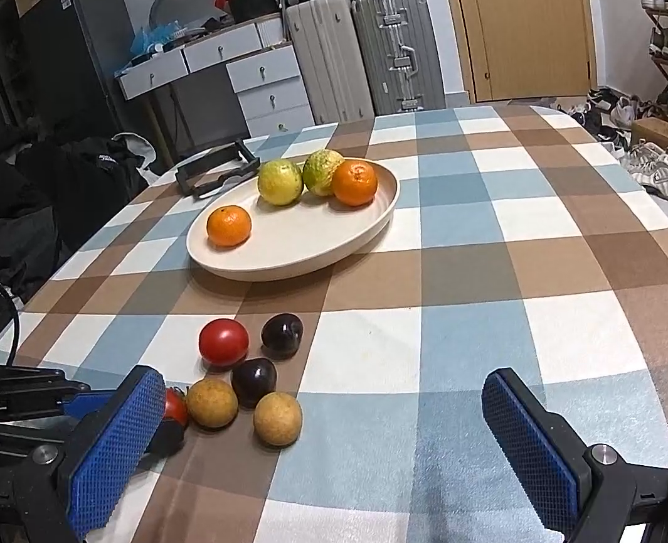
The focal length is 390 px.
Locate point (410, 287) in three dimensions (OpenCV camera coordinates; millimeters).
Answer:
(51, 11, 255)

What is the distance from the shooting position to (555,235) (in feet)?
0.852

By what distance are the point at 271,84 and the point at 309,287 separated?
5.628 feet

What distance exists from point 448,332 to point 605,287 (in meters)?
0.114

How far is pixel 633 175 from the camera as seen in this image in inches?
39.71

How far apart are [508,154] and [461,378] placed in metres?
0.306

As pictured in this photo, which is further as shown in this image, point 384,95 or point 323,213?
point 384,95

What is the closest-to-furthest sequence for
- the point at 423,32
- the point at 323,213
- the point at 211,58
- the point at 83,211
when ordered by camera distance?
the point at 323,213 < the point at 83,211 < the point at 423,32 < the point at 211,58

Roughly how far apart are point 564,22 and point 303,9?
163.8 cm

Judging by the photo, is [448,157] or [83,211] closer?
[448,157]

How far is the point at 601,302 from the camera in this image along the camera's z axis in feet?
0.648

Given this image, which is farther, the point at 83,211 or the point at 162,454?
the point at 83,211

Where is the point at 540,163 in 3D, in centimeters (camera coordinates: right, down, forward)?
(22.1, -11.4, 35.8)

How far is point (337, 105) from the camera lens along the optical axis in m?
1.745

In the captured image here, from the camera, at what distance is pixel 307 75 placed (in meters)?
1.662

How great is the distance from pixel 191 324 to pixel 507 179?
315 millimetres

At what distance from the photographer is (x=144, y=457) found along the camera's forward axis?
0.184 metres

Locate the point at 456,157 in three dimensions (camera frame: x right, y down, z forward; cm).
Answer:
(14.0, -12.9, 41.2)

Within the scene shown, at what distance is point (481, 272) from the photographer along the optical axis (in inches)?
9.81

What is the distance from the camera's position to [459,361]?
0.197m

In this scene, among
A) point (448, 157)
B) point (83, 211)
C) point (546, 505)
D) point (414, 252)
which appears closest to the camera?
point (546, 505)

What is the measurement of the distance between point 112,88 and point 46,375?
216.7 centimetres

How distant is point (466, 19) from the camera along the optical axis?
5.931 ft
